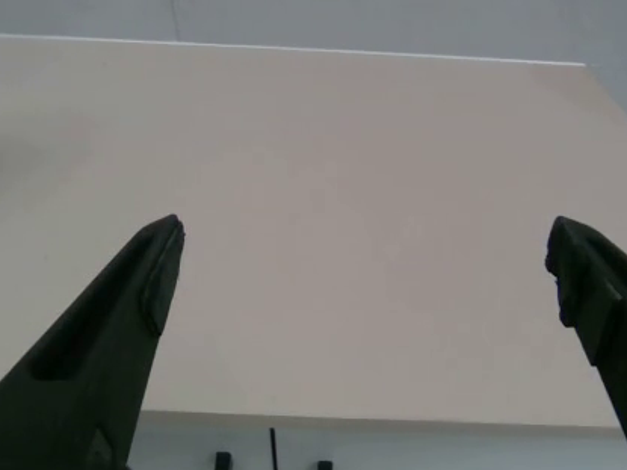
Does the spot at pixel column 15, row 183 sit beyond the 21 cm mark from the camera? Yes.
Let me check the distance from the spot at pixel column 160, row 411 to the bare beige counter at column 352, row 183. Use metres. 0.264 m.
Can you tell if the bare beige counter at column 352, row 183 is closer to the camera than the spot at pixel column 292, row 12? Yes.
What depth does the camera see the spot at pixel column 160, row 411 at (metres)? 0.316 m.
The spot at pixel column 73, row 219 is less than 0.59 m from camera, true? Yes.
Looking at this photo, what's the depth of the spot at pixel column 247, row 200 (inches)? 17.9 in.
